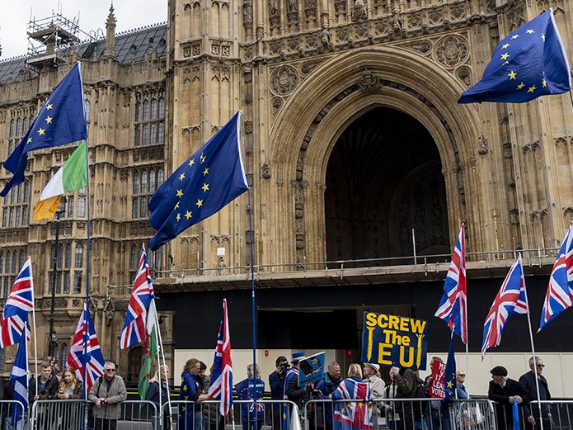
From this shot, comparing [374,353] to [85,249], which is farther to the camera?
[85,249]

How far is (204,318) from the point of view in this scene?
79.2 feet

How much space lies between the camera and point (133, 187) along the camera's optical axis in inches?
1377

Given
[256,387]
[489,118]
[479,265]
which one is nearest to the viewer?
[256,387]

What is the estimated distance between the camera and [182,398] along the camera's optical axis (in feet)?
38.6

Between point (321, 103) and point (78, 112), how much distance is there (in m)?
18.3

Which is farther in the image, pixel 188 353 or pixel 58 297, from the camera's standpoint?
pixel 58 297

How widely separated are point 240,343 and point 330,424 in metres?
11.9

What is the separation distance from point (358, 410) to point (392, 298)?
11963mm

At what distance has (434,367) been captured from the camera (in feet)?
37.0

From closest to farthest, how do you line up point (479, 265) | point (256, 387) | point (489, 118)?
point (256, 387), point (479, 265), point (489, 118)

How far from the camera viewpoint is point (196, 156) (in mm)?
12163

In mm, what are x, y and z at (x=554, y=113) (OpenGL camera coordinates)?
(9487, 3592, -23963)

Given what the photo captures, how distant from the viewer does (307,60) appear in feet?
97.3

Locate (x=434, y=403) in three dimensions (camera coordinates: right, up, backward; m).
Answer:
(2.43, -3.12, -10.86)

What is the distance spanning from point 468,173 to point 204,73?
40.2 ft

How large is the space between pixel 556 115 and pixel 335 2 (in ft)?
37.0

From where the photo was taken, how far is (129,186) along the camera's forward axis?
35.0 meters

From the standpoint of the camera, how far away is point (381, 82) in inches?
1153

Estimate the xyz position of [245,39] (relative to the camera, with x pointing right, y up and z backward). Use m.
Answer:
(-1.98, 8.31, -30.85)

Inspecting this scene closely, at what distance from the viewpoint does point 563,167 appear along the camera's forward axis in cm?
2349

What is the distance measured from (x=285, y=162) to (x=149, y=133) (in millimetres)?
9964

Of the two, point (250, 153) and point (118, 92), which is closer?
point (250, 153)
